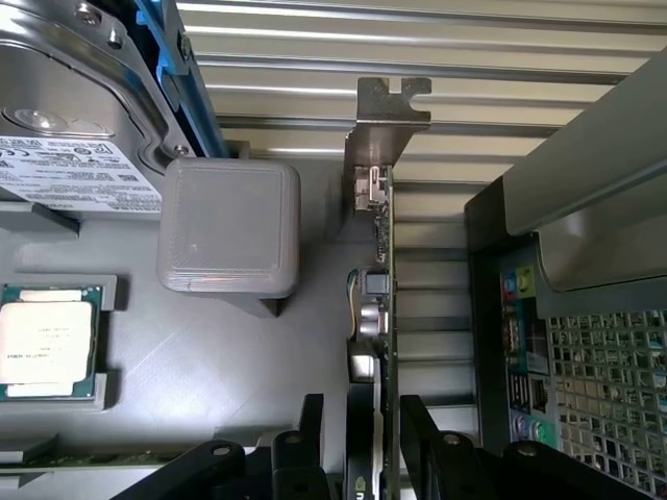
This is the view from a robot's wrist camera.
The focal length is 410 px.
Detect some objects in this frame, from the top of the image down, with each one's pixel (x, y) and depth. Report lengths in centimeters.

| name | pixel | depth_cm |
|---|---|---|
| silver hard drive | [87, 127] | 11.9 |
| gray plastic box | [228, 226] | 8.2 |
| CPU processor | [48, 335] | 19.2 |

